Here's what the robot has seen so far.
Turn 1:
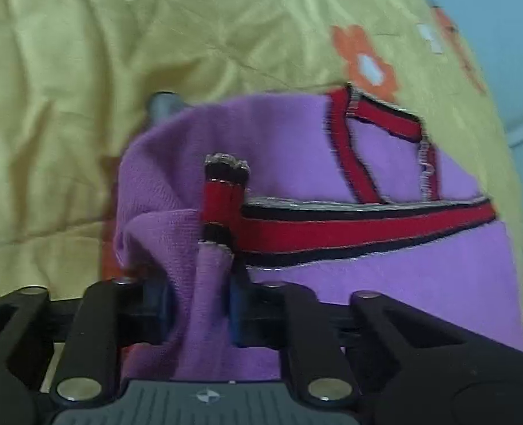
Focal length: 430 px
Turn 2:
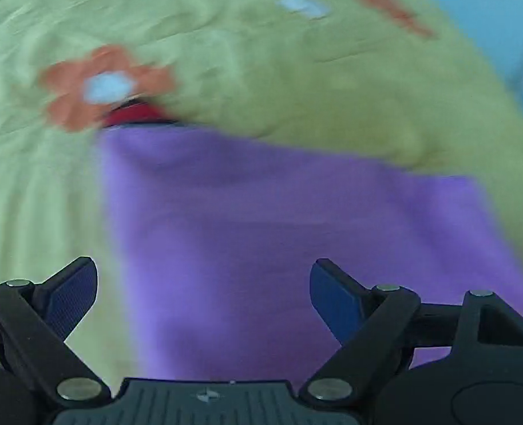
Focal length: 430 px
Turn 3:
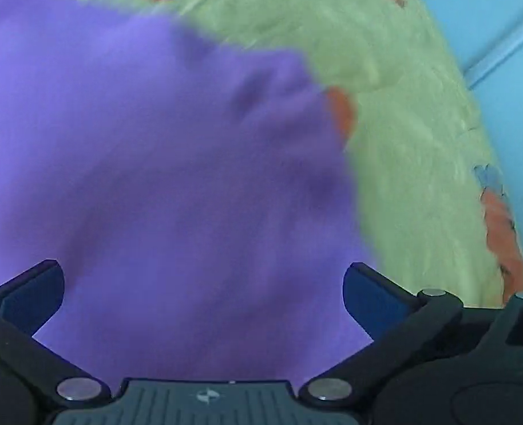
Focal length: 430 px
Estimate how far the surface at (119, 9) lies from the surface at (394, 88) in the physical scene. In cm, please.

about 28.2 centimeters

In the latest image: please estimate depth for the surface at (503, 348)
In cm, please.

about 7.3 centimeters

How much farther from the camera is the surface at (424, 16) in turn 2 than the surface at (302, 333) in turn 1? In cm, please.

44.6 centimeters

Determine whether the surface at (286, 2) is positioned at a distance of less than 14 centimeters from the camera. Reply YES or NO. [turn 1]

NO

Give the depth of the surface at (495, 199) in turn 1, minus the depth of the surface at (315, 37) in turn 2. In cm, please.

12.5 centimeters

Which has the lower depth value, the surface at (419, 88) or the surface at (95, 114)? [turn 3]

the surface at (95, 114)

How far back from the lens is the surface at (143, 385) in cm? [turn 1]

about 6.6 centimeters

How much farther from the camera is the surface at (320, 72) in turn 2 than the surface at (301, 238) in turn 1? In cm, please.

14.8 centimeters

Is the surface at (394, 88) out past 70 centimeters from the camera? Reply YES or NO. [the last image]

NO

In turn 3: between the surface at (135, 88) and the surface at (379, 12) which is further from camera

the surface at (379, 12)

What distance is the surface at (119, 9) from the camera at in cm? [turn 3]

about 25.1 centimeters

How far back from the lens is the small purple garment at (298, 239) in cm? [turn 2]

about 24.0 centimeters

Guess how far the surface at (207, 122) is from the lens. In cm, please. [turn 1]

about 18.5 centimeters

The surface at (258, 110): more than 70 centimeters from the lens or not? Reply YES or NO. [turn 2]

NO

